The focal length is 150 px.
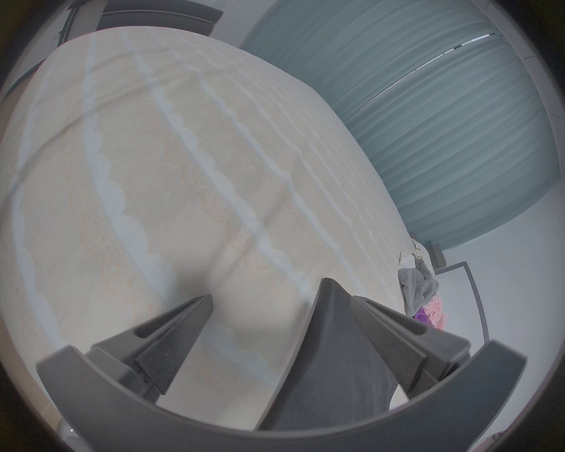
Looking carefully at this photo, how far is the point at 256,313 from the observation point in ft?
0.322

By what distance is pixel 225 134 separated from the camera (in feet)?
0.471

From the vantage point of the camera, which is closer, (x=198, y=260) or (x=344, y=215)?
(x=198, y=260)

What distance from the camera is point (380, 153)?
1155 mm

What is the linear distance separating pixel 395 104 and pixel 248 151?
1.532m

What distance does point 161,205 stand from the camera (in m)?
0.084

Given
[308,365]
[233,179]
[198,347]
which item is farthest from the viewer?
[233,179]

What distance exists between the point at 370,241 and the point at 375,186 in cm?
46.1

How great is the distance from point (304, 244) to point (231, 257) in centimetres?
8.0

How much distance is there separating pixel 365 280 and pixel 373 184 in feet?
1.786

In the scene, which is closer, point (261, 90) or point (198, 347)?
point (198, 347)

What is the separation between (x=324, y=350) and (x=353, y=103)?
162.1cm

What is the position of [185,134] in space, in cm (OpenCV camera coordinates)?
(-8.9, -8.5, 11.2)

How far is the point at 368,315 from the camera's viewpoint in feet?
0.231

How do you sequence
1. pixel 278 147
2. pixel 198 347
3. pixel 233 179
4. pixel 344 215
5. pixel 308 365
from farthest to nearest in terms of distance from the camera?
pixel 344 215 → pixel 278 147 → pixel 233 179 → pixel 308 365 → pixel 198 347

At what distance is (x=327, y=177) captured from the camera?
0.863ft

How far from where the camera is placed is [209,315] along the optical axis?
3.11 inches

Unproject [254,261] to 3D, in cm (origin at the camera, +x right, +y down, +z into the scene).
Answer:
(-2.1, 2.7, 11.4)

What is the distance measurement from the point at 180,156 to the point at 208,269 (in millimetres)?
93

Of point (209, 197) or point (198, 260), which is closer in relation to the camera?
point (198, 260)

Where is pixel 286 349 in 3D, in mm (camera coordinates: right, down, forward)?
(4, 96, 99)

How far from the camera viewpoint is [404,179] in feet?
3.751

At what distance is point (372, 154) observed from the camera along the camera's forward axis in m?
1.193
